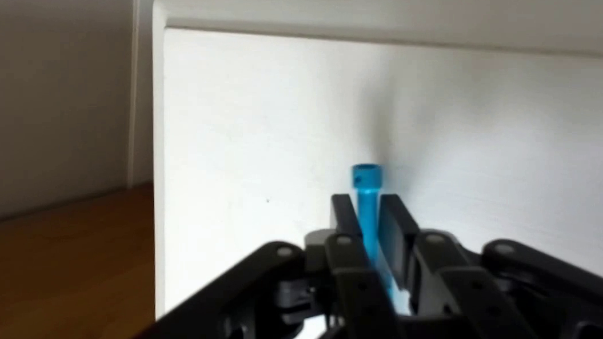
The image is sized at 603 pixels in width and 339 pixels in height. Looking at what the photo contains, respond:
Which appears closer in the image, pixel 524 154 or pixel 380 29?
pixel 524 154

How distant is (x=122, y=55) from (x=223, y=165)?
103.0cm

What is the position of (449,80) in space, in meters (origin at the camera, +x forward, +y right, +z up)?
(0.163, 0.057, 0.034)

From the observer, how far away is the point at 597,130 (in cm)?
14.1

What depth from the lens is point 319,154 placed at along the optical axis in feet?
0.66

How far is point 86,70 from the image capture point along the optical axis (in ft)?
3.43

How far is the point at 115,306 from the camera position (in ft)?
2.41

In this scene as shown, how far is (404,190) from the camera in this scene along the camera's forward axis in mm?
181

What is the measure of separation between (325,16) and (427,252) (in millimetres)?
117

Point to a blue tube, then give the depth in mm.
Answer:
(368, 178), 172 mm

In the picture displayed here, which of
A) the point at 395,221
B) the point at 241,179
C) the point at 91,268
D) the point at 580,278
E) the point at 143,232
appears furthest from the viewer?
the point at 143,232

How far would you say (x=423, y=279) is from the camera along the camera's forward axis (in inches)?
4.72

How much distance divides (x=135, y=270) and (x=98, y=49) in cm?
58.3

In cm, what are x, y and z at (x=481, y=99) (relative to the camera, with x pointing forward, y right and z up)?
(15.8, 6.7, 2.6)

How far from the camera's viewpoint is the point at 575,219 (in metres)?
0.15

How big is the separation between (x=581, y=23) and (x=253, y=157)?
14.9cm

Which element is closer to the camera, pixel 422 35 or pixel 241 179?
pixel 422 35

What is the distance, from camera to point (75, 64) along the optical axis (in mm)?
1019
